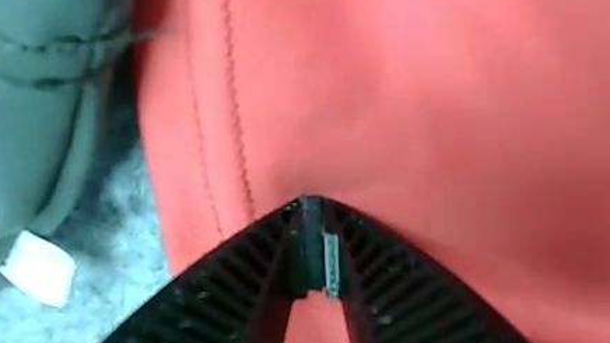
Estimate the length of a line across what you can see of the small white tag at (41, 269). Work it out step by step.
Real size ≈ 1.3 cm
Endpoints: (10, 251), (70, 287)
Size in pixels = sqrt((70 - 10)^2 + (287 - 251)^2) = 70 px
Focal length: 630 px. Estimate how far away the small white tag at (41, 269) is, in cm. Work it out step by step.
Distance from the camera = focal length * real size / size in pixels = 630 * 1.3 / 70 = 11.7 cm
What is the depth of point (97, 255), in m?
0.128
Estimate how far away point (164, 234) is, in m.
0.120
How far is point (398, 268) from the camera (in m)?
0.103
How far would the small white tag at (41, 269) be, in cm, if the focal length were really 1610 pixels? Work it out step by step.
Distance from the camera = focal length * real size / size in pixels = 1610 * 1.3 / 70 = 29.9 cm
